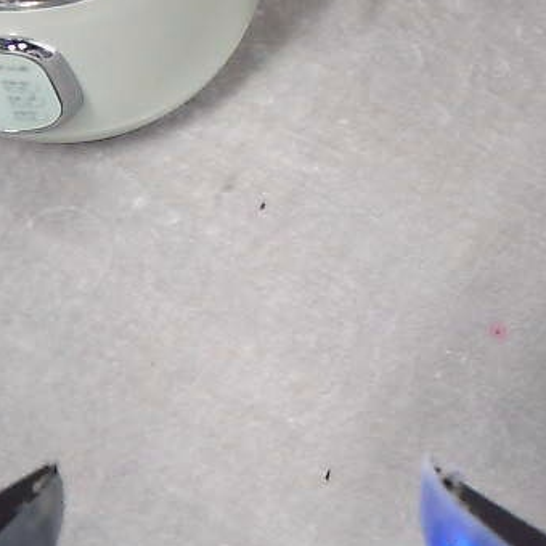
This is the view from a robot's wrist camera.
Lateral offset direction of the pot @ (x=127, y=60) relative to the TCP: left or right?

Left.

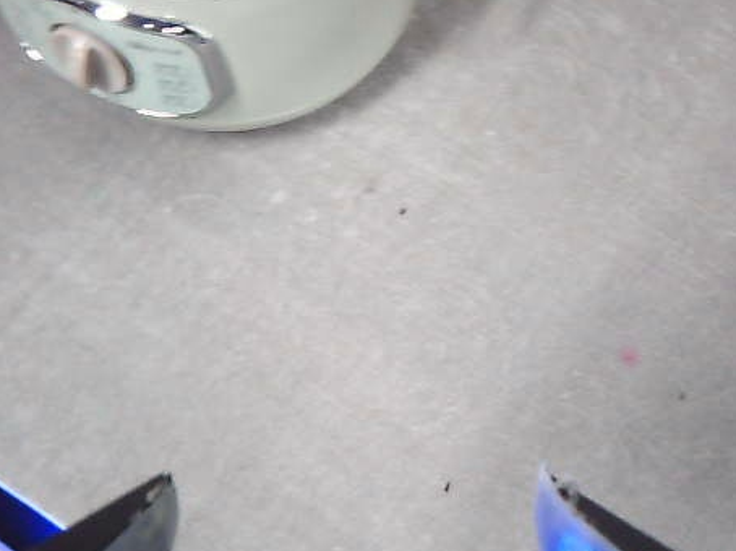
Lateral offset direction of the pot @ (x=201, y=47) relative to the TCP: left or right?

Left.

